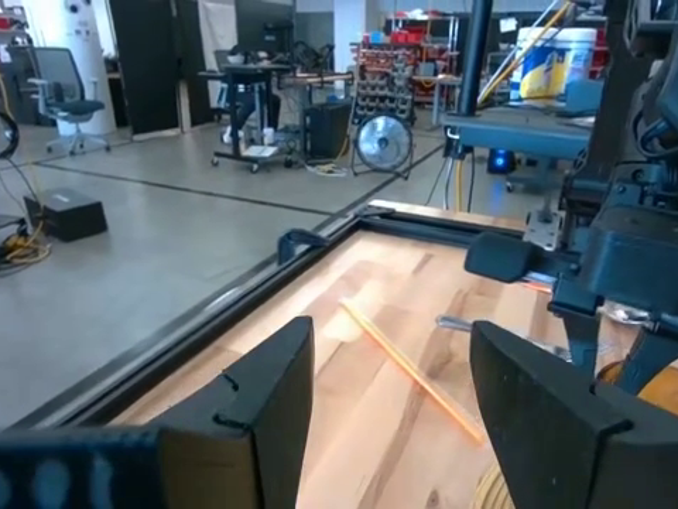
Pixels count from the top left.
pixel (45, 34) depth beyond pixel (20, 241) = 1.6 m
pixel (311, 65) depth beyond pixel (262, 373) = 4.4 m
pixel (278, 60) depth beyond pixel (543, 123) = 3.1 m
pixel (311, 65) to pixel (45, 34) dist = 2.4 m
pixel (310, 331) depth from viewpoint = 0.1 m
